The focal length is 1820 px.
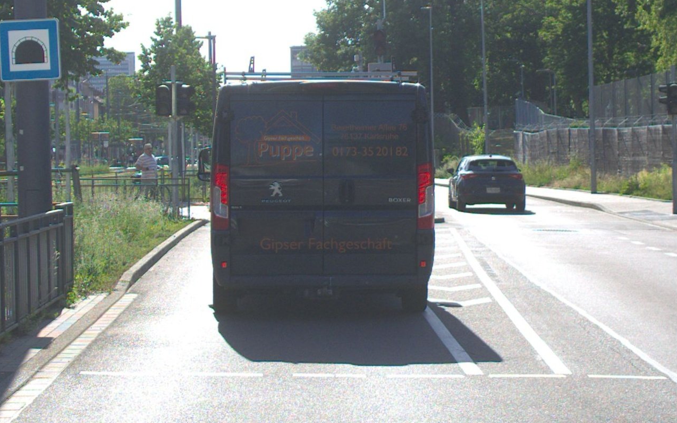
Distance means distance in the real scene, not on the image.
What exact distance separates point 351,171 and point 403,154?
0.47m

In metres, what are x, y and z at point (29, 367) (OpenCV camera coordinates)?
(-2.18, 1.09, 12.82)

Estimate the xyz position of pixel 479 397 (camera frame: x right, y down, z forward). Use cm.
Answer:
(90, 118, 1168)

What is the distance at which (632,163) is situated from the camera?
209ft

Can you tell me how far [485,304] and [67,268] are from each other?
417 centimetres

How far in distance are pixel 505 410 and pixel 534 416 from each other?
0.33 metres

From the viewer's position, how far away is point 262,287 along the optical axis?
1570 centimetres

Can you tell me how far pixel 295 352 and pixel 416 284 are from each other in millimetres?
2065

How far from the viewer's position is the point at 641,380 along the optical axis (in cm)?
1251

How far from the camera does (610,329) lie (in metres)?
15.8

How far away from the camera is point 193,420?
34.8 ft

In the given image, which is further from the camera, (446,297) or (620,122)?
(620,122)

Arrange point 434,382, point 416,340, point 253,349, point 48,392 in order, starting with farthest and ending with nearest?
point 416,340, point 253,349, point 434,382, point 48,392

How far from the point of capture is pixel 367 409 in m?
11.1

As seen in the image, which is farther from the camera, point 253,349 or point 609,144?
point 609,144

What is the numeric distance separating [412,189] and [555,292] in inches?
176

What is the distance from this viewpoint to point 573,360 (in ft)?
44.7

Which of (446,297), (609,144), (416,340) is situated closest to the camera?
(416,340)

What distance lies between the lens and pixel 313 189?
15.8 m

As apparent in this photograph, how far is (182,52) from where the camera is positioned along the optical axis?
187 feet

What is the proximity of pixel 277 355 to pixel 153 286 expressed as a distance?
689 cm

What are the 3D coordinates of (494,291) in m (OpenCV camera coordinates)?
(1.73, 0.88, 20.19)

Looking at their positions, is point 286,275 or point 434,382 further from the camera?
point 286,275
